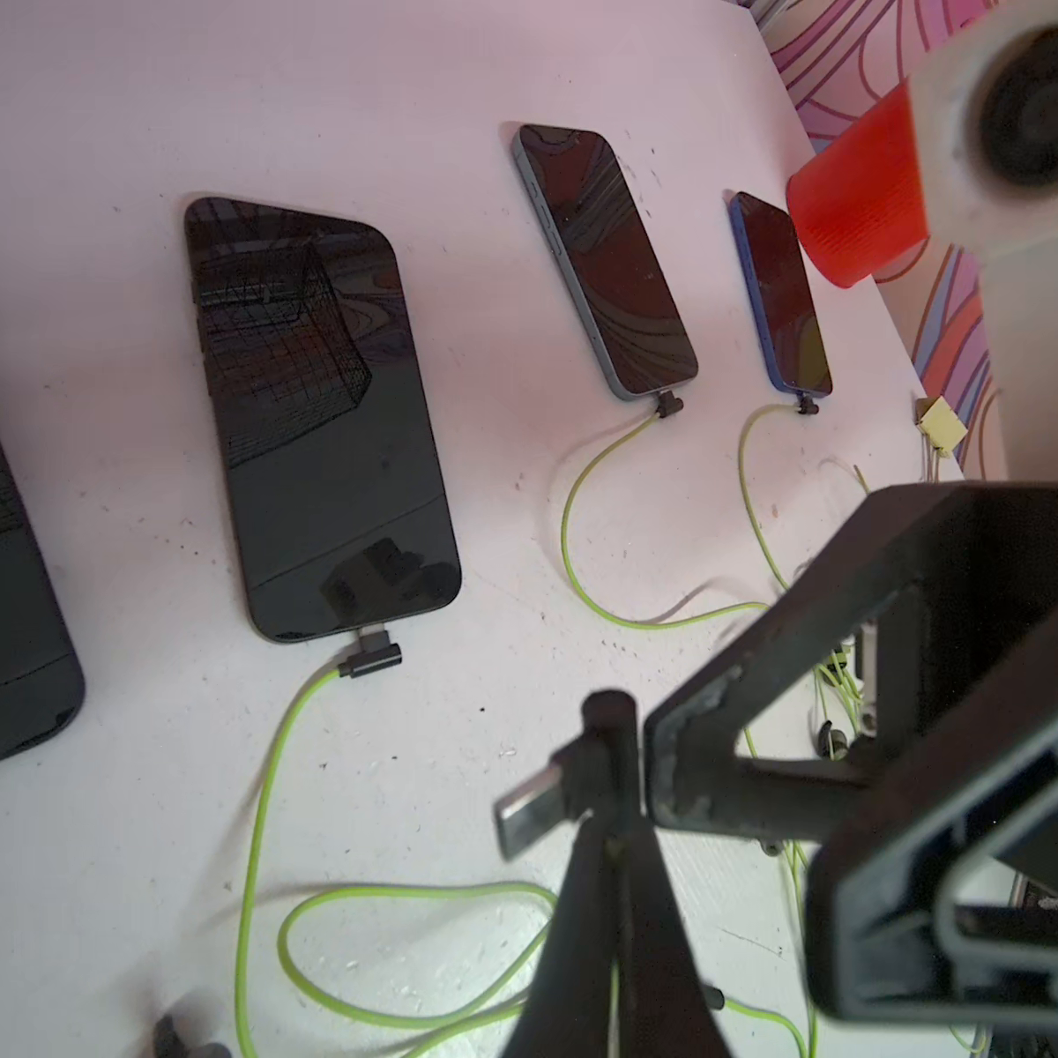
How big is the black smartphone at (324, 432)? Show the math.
Physical span ≈ 14.9 cm
Edge pixels: (280, 208), (362, 625)
Span in the image = √((362 - 280)² + (625 - 208)²) = 425 px
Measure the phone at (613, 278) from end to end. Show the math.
Physical span ≈ 15.0 cm
Edge pixels: (552, 127), (659, 391)
Span in the image = √((659 - 552)² + (391 - 127)²) = 285 px
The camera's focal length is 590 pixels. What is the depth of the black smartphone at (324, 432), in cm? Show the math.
Distance from the camera = focal length · physical span / span in the image = 590 · 14.9 / 425 = 20.7 cm
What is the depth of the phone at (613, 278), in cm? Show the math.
Distance from the camera = focal length · physical span / span in the image = 590 · 15.0 / 285 = 31.1 cm
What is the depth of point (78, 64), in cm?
19.8
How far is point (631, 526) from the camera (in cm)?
29.6
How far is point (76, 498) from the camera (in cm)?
16.9
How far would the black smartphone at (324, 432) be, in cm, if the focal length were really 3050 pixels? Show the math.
Distance from the camera = focal length · physical span / span in the image = 3050 · 14.9 / 425 = 106.9 cm
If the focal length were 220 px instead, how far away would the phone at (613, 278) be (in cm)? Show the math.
Distance from the camera = focal length · physical span / span in the image = 220 · 15.0 / 285 = 11.6 cm
